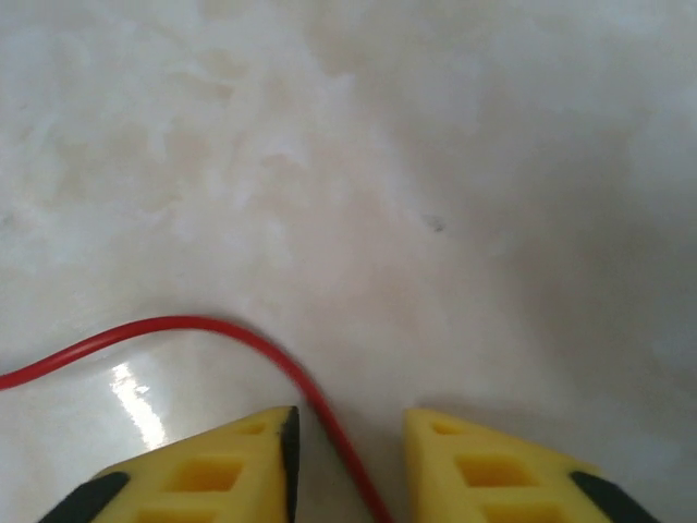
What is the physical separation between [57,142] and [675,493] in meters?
0.17

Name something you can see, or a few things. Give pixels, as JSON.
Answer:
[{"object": "red cable", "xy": [219, 328]}]

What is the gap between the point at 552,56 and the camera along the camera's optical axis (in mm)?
112

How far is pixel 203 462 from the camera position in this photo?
0.236ft

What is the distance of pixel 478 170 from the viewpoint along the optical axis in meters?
0.11

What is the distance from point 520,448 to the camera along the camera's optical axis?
0.235ft

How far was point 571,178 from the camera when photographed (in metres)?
0.10

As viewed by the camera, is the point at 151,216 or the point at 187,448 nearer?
the point at 187,448

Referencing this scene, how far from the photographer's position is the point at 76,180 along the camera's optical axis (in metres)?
0.11

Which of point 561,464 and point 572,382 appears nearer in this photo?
point 561,464

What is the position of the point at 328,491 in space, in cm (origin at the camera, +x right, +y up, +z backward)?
(-0.4, -4.9, -9.2)

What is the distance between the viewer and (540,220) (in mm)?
103

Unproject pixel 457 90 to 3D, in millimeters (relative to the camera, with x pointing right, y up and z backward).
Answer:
(28, 45, -110)

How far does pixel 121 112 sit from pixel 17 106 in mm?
28

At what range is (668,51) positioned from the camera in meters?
0.11

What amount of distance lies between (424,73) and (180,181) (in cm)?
6.8

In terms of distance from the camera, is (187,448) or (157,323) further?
(157,323)

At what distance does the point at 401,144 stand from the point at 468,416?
66 millimetres
